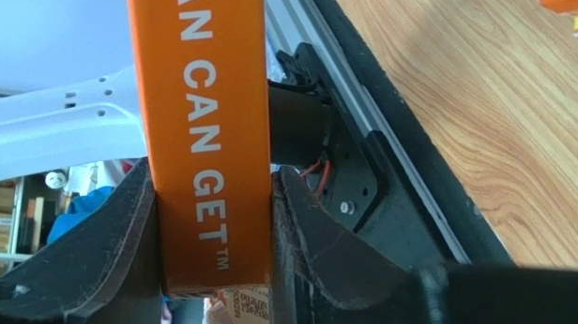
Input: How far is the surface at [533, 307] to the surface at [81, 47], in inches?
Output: 30.7 in
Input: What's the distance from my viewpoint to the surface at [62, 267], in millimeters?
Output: 82 mm
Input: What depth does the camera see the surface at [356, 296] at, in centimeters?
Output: 7.5 cm
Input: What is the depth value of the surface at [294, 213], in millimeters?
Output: 109 mm
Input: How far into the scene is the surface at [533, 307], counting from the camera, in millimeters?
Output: 36 mm
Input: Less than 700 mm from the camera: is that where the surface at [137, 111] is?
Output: yes
